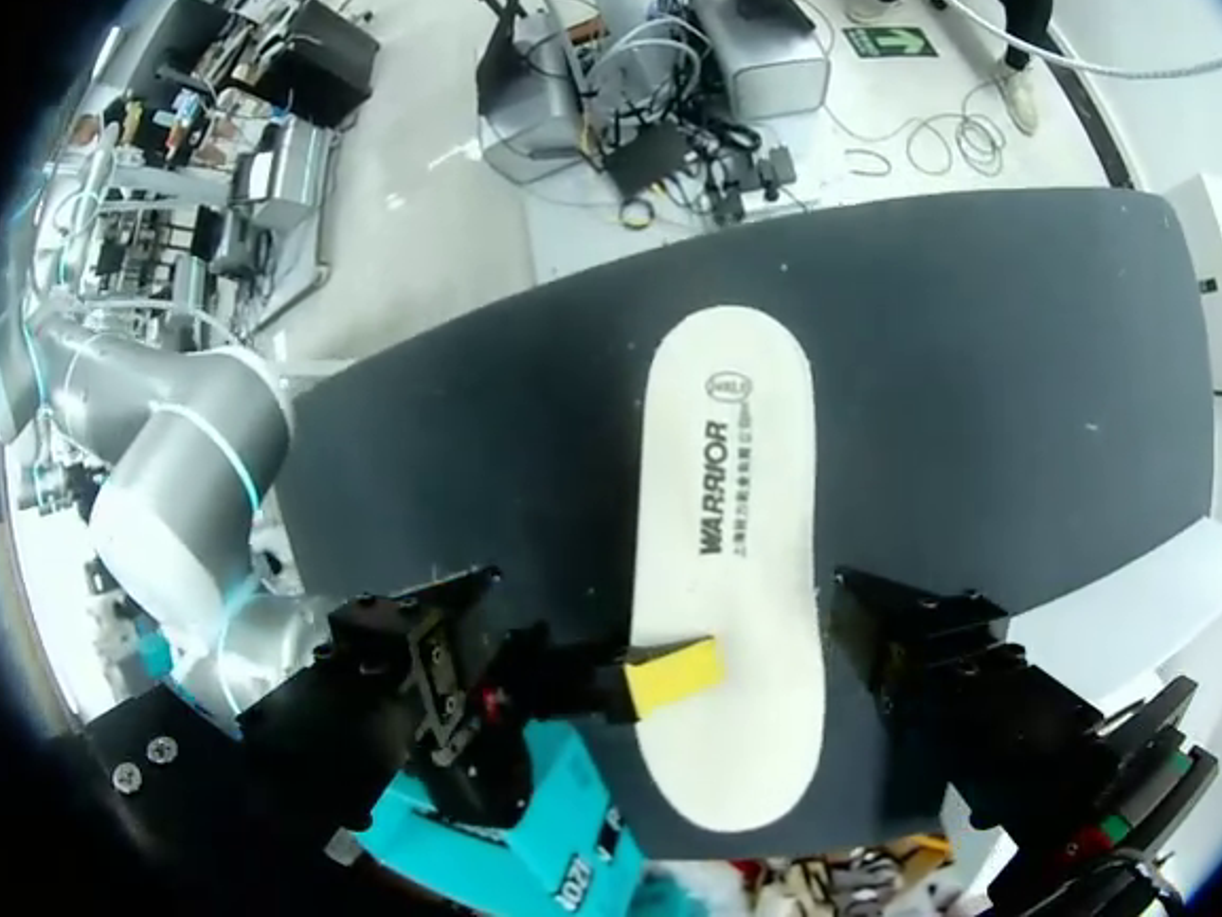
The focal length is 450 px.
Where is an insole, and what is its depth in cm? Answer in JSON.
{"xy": [729, 420], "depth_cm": 17.1}
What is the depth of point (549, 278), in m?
1.011
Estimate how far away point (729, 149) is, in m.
0.887
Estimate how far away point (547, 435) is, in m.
0.343
